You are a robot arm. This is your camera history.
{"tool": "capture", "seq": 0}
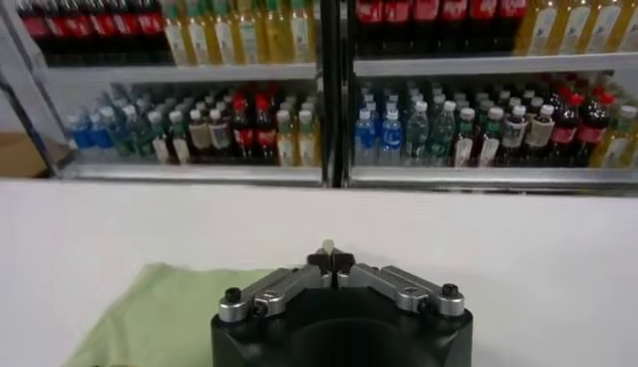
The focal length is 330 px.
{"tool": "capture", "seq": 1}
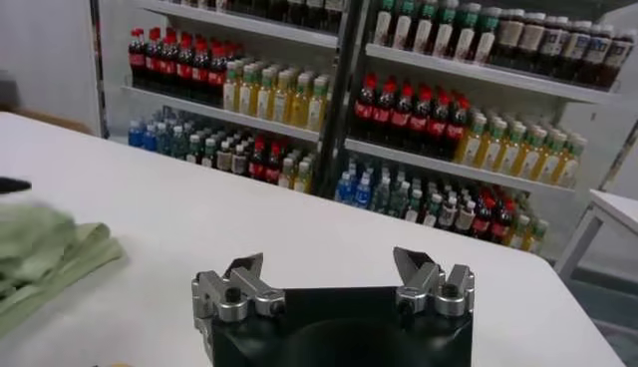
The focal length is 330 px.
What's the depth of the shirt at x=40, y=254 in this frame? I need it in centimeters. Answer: 37.2 cm
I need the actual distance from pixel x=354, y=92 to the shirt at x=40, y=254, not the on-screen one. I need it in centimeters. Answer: 106.8 cm
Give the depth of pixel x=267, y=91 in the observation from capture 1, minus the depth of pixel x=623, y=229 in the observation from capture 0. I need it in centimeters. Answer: 109.0 cm
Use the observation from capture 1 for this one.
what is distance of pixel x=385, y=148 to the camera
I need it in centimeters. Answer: 128.5 cm
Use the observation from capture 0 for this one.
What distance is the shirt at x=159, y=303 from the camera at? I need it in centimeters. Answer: 20.8 cm
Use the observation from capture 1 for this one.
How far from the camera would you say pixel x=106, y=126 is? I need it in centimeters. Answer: 144.3 cm
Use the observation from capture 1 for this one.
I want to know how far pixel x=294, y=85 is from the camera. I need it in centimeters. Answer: 135.2 cm
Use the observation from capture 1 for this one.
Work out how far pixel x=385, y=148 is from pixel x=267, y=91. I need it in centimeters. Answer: 52.2 cm
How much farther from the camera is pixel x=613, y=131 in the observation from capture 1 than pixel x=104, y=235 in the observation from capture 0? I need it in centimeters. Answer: 93.7 cm
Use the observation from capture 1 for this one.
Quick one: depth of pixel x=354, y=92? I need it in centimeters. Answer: 124.3 cm
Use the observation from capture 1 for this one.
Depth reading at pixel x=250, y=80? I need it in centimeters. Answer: 133.3 cm
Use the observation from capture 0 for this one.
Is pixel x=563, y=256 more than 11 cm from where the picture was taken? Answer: yes
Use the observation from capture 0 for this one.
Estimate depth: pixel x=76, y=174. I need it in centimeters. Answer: 112.4 cm
